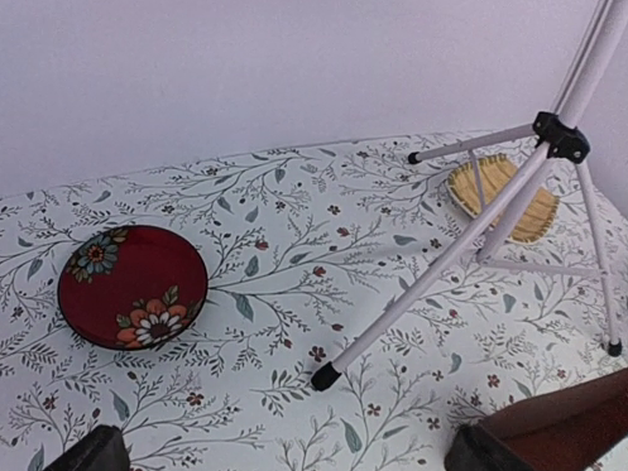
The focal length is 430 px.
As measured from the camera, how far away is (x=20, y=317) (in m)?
0.370

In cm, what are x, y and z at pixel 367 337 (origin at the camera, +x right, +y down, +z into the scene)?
(4.8, 9.1, 37.6)

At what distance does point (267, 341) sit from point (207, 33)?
353 mm

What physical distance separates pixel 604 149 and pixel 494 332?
60.7cm

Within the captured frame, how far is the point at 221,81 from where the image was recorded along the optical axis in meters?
0.512

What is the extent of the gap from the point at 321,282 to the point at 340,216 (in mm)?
114

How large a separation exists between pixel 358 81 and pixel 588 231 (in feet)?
1.549

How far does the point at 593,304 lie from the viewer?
0.534 m

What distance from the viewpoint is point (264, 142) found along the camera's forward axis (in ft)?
2.018

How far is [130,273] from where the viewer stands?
0.431 m

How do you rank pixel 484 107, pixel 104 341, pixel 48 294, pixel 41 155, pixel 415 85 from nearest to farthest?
pixel 104 341 → pixel 48 294 → pixel 41 155 → pixel 415 85 → pixel 484 107

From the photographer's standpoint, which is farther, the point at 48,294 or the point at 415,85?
the point at 415,85

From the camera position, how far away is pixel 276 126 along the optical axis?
603 millimetres

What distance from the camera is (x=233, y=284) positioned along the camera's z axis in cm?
45.5

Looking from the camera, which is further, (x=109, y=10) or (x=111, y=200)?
(x=111, y=200)

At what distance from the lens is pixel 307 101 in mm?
593

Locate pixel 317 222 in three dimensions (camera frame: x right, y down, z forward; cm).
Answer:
(0.5, -1.6, 54.3)

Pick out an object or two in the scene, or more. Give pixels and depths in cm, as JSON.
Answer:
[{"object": "tripod legs", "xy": [458, 253], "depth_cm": 36.7}]
